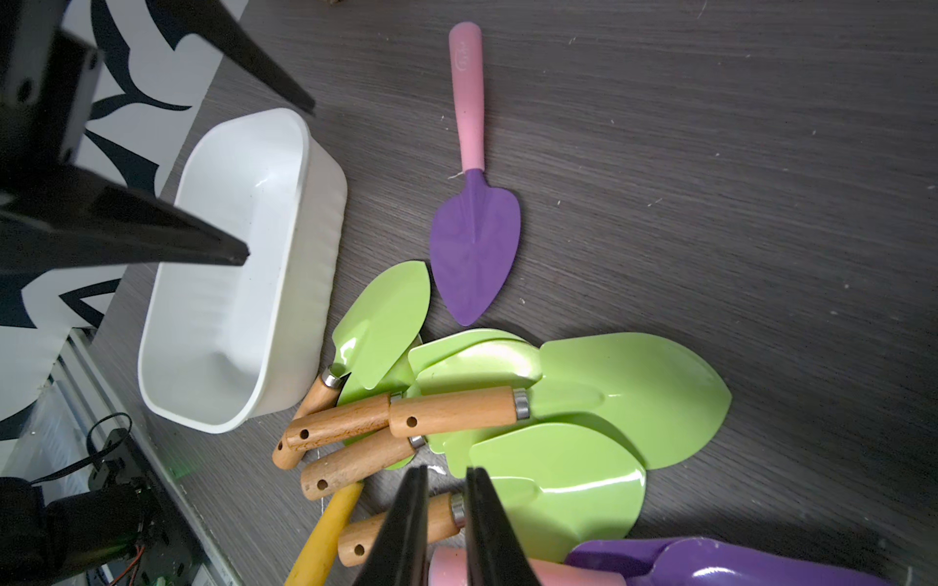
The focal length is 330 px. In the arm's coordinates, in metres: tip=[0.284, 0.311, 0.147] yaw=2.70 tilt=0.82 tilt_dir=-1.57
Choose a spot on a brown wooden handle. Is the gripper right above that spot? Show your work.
Brown wooden handle: pixel (365, 538)
Where the gripper would land: (453, 483)
Error right in the picture ≈ -0.008 m
Error up in the picture ≈ -0.005 m
Picture right, in the arm's axes = (cos(yaw), sin(yaw)) = (cos(2.70), sin(2.70)) = (-0.904, 0.427)
Picture up, in the arm's axes = (-sin(yaw), cos(yaw)) = (-0.427, -0.904)
Move = error right × picture right + error up × picture up = -0.008 × (-0.904, 0.427) + (-0.005) × (-0.427, -0.904) = (0.009, 0.001) m
Goal = tip + move = (0.284, 0.311) + (0.009, 0.001) = (0.293, 0.312) m
Distance to move = √(0.009² + 0.001²) = 0.009 m
Lined up (within 0.02 m)? 0.009 < 0.02, so yes
